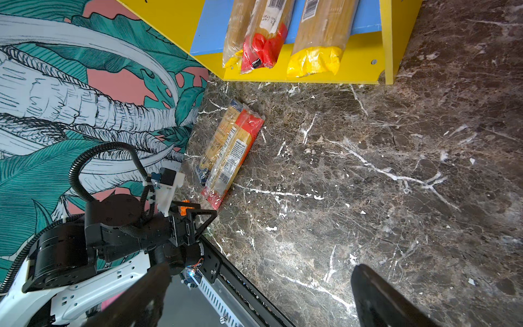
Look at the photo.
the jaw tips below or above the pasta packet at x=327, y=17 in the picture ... below
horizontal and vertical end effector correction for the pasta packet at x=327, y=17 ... right 0.092 m; up 0.148 m
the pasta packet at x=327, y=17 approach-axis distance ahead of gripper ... 0.249 m
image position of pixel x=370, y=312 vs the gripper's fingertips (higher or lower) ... lower
